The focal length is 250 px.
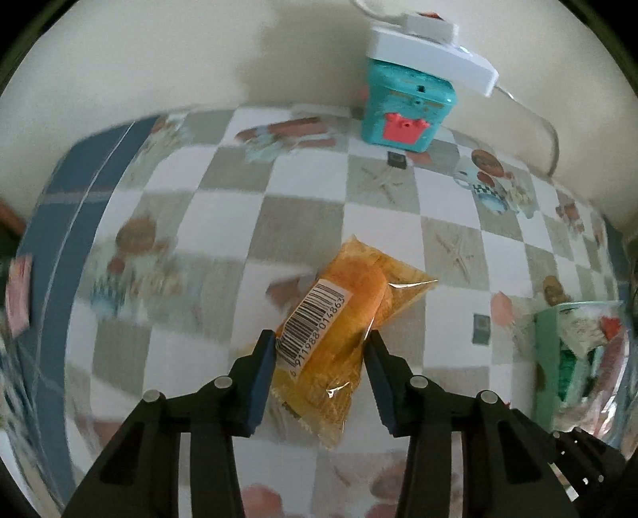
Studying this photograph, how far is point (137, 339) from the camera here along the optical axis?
14.7cm

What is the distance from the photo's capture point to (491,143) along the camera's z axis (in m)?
0.240

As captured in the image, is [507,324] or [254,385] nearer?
[254,385]

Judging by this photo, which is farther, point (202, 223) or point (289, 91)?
point (289, 91)

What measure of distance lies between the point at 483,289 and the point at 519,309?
0.169 feet

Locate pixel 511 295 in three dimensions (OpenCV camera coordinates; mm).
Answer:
(177, 20, 172)

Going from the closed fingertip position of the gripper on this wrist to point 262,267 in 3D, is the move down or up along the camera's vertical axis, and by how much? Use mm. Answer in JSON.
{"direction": "up", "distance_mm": 39}

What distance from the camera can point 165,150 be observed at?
21.0cm

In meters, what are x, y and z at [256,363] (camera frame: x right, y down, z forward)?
(-0.024, 0.035, 0.089)

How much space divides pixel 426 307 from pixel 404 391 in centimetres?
10.7

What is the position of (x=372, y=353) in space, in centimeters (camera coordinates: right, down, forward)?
(2.4, 3.5, 10.3)

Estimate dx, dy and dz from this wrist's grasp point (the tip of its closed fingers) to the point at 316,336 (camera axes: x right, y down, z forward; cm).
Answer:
(-0.1, -0.6, -2.0)

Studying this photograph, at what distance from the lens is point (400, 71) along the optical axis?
0.469ft

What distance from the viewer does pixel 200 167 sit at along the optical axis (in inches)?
7.95

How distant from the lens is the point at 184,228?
179 mm

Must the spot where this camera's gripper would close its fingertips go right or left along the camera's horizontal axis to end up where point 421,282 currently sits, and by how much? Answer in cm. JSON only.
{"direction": "right", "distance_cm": 5.8}

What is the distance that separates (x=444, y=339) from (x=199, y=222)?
0.694 ft

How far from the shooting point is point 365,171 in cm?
20.7

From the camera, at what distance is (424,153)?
223 millimetres

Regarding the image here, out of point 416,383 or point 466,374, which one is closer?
point 416,383

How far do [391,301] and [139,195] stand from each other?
9.72 inches

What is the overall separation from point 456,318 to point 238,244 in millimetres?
175

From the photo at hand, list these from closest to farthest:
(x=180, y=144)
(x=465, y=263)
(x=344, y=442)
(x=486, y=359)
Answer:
(x=344, y=442), (x=486, y=359), (x=465, y=263), (x=180, y=144)

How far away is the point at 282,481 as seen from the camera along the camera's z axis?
12.0 cm

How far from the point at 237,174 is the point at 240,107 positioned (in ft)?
0.382

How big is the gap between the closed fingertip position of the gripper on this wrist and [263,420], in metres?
0.070

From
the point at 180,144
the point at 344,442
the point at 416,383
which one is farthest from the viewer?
the point at 180,144
